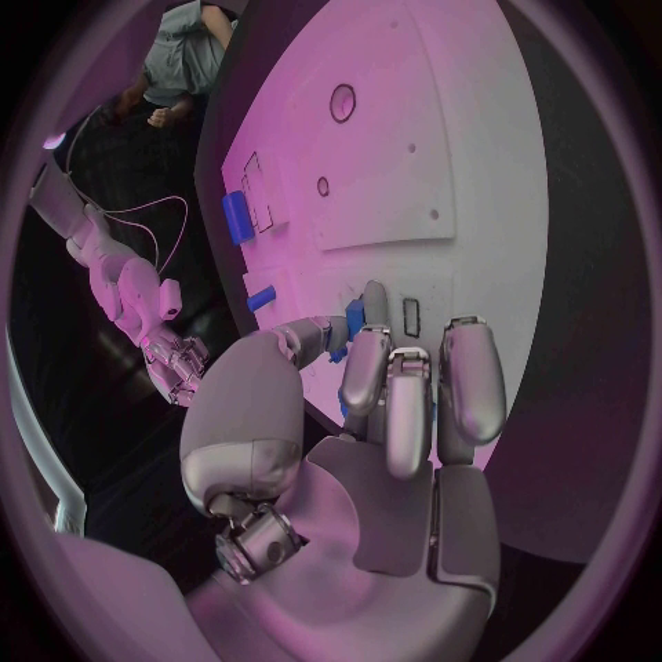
### What's the distance to the spot at pixel column 327, row 280 from the camera position? Give it in inches. Digits only.
6.7

### What's the distance to the spot at pixel column 308, row 130 from the camera position? Give it in inches. Digits only.
4.5

### What's the distance to the spot at pixel column 413, row 316 from the camera position? Give it in inches. Digits only.
4.8

### What's the distance to the spot at pixel column 305, row 264 from the camera position? Give it in inches. Digits only.
7.5

